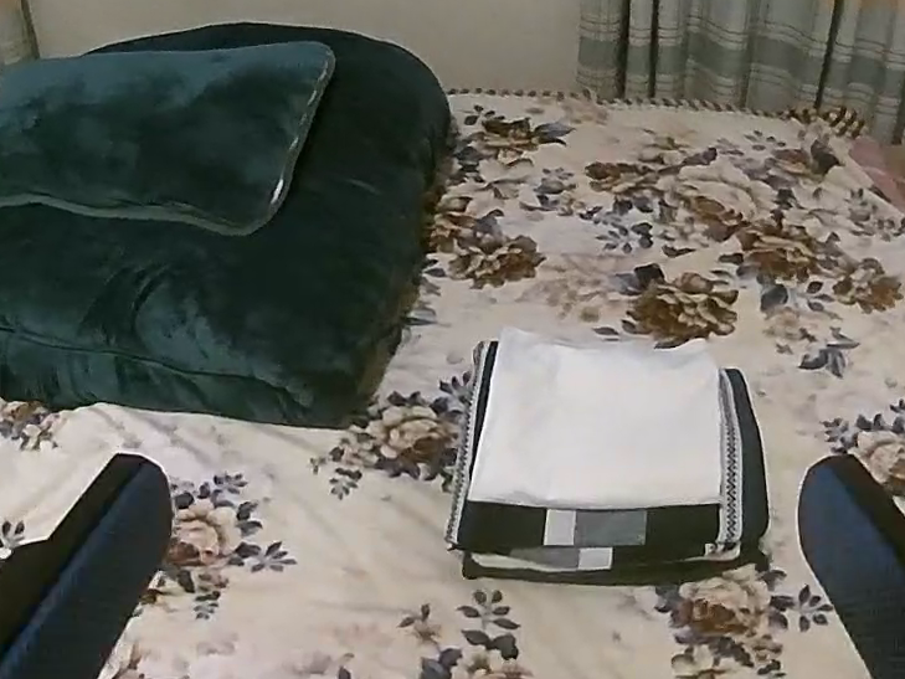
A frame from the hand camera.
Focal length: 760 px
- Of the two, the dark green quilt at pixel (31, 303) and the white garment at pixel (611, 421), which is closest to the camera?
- The white garment.
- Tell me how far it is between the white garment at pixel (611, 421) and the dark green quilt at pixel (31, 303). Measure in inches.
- 33.0 inches.
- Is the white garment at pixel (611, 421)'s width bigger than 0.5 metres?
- No.
